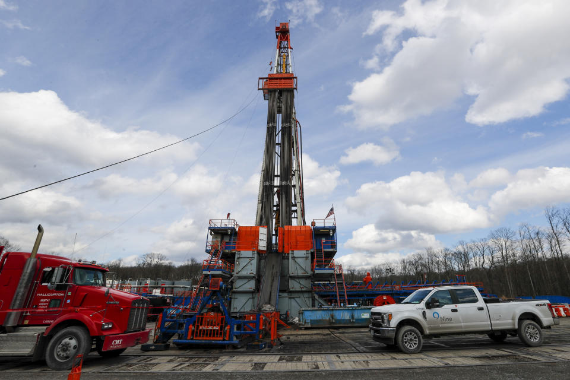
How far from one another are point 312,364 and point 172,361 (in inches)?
159

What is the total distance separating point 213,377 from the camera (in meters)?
6.46

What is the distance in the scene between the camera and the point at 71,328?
7.75m

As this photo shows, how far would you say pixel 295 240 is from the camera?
68.1 feet

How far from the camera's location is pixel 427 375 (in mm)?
6188

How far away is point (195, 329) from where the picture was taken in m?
10.1

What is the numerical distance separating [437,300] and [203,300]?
848 centimetres

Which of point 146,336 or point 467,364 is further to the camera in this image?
point 146,336

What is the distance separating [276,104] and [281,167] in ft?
22.9

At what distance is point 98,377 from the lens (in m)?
6.62

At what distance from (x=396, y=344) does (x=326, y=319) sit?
7404mm

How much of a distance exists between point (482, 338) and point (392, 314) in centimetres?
542

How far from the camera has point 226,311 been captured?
10.5 metres

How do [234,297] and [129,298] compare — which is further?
[234,297]

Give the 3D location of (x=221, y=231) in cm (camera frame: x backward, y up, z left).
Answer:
(-2469, -361, 551)

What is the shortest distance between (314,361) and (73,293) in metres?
7.25

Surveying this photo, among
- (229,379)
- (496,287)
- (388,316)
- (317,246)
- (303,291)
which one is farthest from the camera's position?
(496,287)

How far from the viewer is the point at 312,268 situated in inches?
836

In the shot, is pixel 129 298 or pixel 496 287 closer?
pixel 129 298

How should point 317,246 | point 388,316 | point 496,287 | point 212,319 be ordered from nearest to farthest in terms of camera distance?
point 388,316
point 212,319
point 317,246
point 496,287

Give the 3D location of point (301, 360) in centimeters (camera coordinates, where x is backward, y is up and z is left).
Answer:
(-790, -472, -45)

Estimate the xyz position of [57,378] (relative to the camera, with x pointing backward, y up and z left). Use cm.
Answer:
(-662, -437, 528)

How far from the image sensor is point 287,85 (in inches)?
1176
